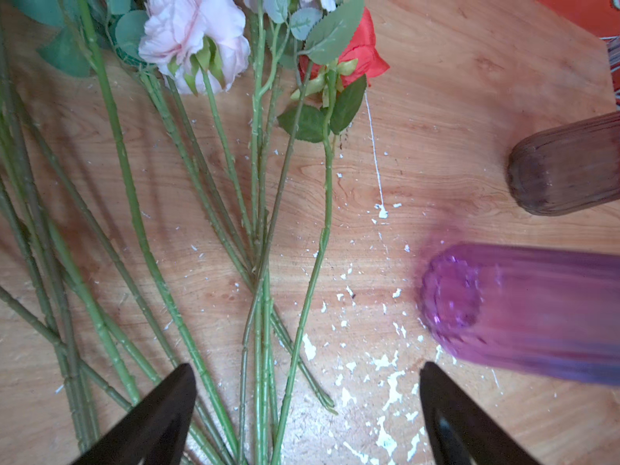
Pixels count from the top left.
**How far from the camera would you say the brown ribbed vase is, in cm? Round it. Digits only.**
29

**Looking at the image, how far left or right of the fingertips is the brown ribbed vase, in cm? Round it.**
right: 32

